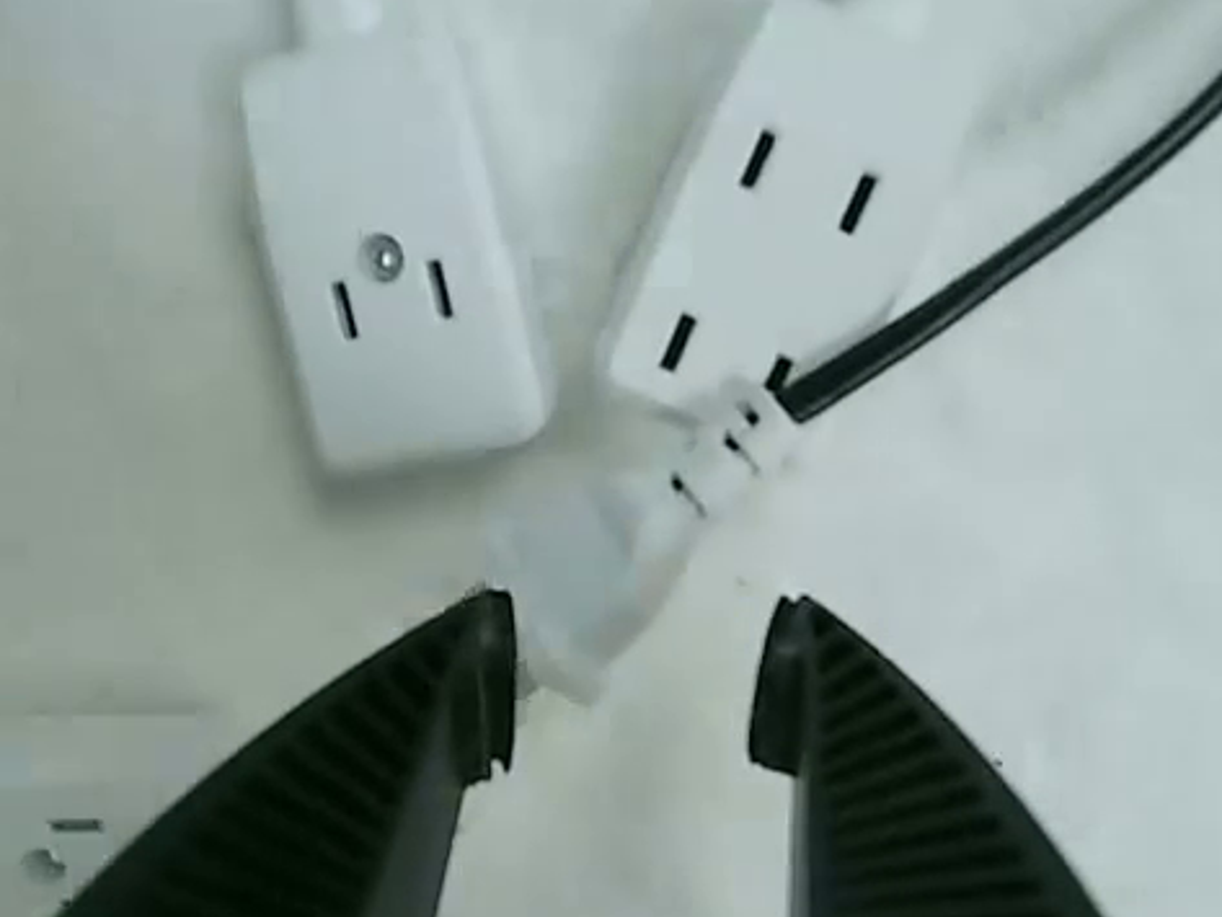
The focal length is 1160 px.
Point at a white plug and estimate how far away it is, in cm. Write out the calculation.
Location: (417, 339)
Endpoints: (266, 251), (493, 190)
Apparent size = sqrt((493 - 266)^2 + (251 - 190)^2) = 235 px
Real size ≈ 2.9 cm
Distance = focal length * real size / apparent size = 1160 * 2.9 / 235 = 14.3 cm
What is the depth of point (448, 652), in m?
0.125
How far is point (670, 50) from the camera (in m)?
0.151
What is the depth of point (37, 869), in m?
0.182
